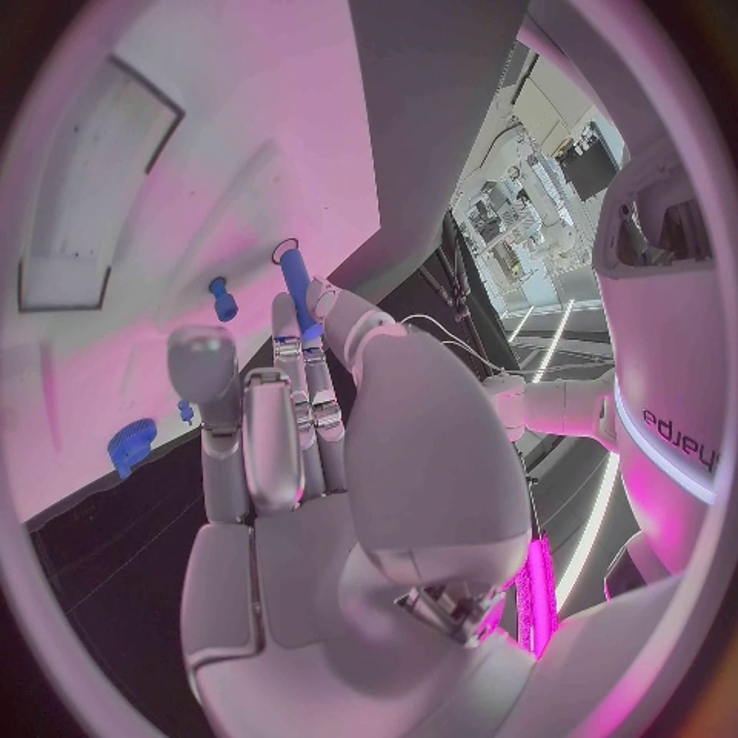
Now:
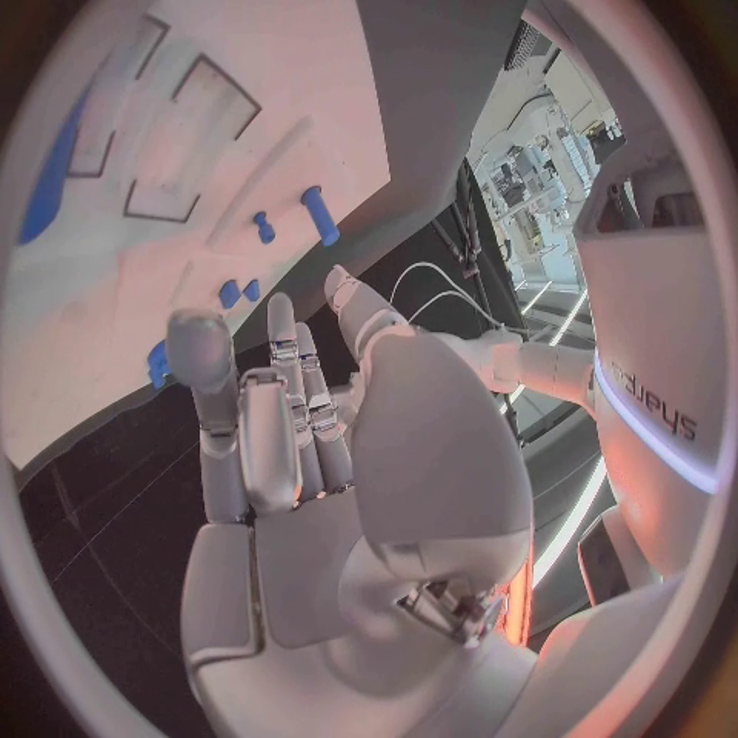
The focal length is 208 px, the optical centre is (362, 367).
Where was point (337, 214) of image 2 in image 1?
[319, 273]
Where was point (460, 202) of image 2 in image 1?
[446, 244]
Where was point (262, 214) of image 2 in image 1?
[220, 281]
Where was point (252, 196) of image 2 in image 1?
[203, 255]
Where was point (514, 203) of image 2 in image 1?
[491, 238]
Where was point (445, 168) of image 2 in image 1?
[435, 208]
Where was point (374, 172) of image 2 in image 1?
[363, 220]
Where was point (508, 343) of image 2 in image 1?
[511, 388]
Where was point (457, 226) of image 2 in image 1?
[444, 270]
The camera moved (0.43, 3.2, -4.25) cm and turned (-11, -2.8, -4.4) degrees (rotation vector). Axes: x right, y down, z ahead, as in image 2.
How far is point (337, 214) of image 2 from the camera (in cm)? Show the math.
In image 1: (319, 273)
Lens distortion: too large to triangulate
Estimated depth ~ 23.4 cm
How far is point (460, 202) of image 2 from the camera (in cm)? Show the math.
In image 1: (446, 244)
Lens distortion: too large to triangulate
Estimated depth ~ 54.5 cm
